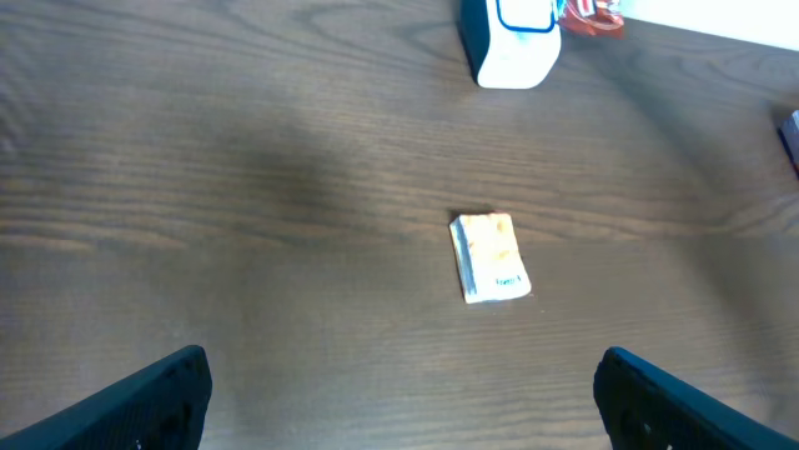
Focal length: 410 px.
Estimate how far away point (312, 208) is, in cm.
34.5
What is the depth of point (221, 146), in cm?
34.2
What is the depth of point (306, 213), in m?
0.342
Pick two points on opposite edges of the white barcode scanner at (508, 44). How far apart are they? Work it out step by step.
Physical size ≈ 10.3 cm
Endpoints: (465, 44), (559, 44)
Apparent size = 559 - 465 = 94 px
